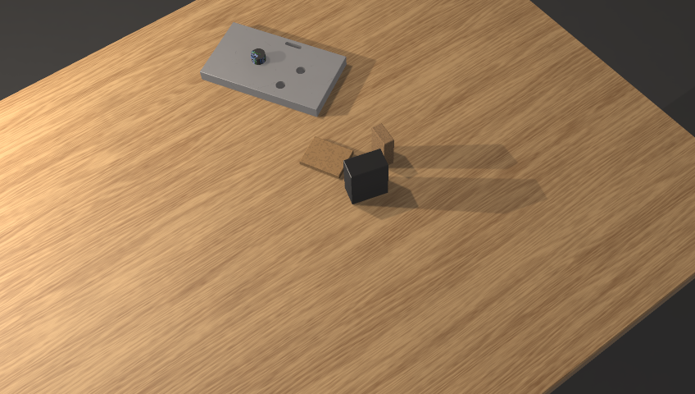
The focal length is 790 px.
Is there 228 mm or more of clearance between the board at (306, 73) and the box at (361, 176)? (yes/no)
No
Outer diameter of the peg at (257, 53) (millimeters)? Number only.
21
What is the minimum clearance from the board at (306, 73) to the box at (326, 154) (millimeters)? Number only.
38
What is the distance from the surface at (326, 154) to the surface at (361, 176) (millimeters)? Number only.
98
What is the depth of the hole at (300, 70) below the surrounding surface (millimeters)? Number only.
12
